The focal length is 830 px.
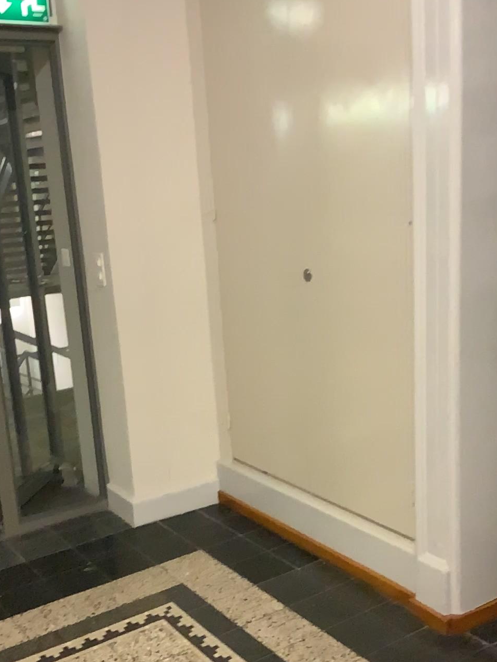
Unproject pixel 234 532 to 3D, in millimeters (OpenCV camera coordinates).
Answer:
(-58, 878, 3573)

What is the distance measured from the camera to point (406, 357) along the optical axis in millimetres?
2742

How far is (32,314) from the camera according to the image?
423 cm

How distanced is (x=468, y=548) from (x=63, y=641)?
139cm

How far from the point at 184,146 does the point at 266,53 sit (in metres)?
0.64

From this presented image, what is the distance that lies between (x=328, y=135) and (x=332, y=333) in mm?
703

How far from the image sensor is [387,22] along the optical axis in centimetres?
260

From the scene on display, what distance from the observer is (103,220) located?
3472 mm

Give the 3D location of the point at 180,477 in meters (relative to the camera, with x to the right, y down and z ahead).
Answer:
(-0.32, 0.68, 3.82)

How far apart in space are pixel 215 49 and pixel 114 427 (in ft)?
5.52

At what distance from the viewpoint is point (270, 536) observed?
3.52 metres

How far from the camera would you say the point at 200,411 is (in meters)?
3.82

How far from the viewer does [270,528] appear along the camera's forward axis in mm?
3573

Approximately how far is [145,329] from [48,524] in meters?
1.01

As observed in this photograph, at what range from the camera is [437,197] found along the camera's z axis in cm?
249

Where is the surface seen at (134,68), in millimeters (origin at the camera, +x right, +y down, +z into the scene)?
(-468, -1069, 3453)

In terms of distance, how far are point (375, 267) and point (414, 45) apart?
70 cm

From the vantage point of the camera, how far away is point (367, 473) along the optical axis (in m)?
2.99
